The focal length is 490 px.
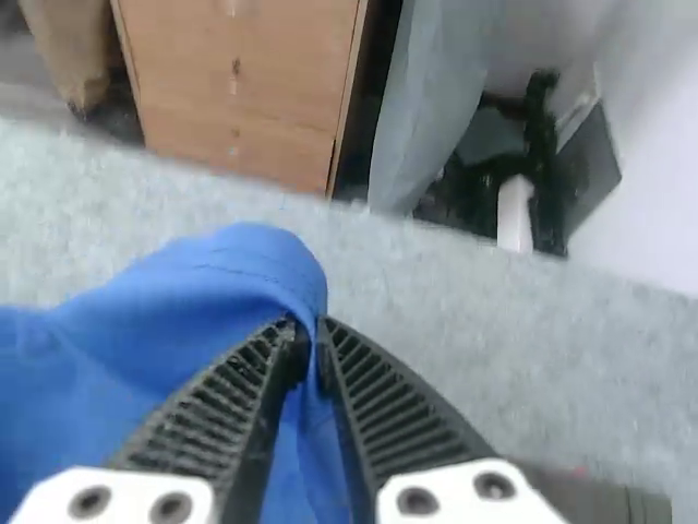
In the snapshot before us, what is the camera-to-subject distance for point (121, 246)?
1.192ft

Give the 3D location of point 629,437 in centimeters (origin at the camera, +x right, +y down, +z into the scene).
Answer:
(19.4, 12.2, 33.6)

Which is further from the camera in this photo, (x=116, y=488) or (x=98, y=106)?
(x=98, y=106)

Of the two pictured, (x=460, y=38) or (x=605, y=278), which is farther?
(x=460, y=38)

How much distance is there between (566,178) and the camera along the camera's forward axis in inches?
47.83

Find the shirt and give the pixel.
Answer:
(131, 360)

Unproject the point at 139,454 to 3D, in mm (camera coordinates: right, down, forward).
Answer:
(-34, 33, 84)

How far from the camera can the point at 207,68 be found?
107.5 centimetres

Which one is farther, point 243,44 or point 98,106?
point 98,106

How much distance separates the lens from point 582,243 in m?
1.08

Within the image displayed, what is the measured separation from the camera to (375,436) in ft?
0.30

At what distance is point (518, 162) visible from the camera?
1.31 metres

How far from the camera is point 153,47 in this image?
106.3 cm

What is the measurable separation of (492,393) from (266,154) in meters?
1.01

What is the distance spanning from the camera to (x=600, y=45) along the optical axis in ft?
3.88

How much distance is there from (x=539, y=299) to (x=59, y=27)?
1215mm

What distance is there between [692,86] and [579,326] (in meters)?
0.74

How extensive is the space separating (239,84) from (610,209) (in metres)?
0.83
